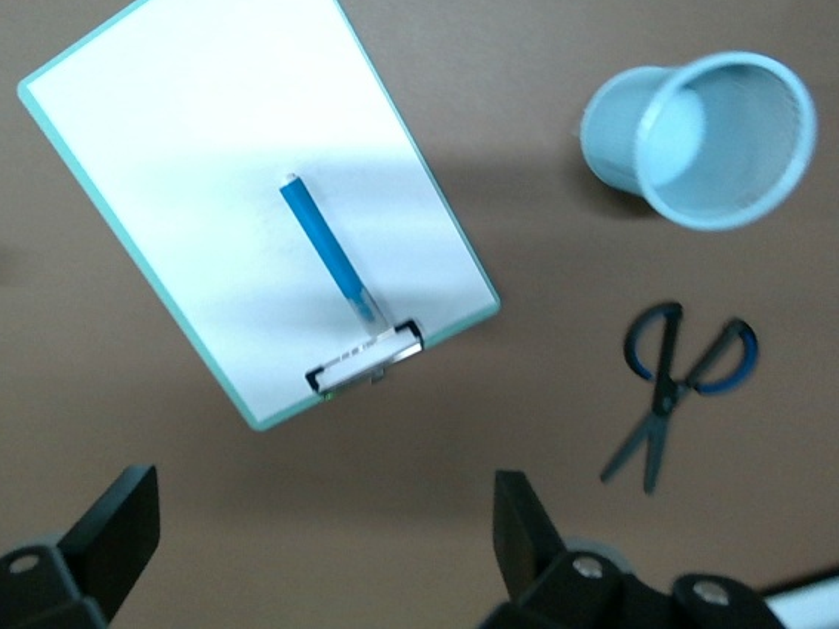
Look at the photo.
With respect to the gripper tips, the lateral displacement of the blue marker at pixel [295, 191] is 3.8 centimeters to the left.
In the gripper's forward direction, the gap from the tips to the clipboard at pixel [233, 82] measures 24.6 centimeters.
To point right at the pale blue cup at pixel [709, 136], I need to shift 23.5 centimeters to the right and 12.6 centimeters up.
To aim the arm at the clipboard at pixel [233, 82], jog it 7.9 centimeters to the left and 16.5 centimeters up.
Distance from the claw tips to the scissors at pixel [672, 391] is estimated at 36.9 centimeters.
Seen from the wrist camera, the blue marker at pixel [295, 191] sits off the gripper axis vertically, at 9.1 centimeters up.
Ignoring sideways offset, the blue marker at pixel [295, 191] is ahead of the fingertips along the tool axis by 24.4 centimeters.
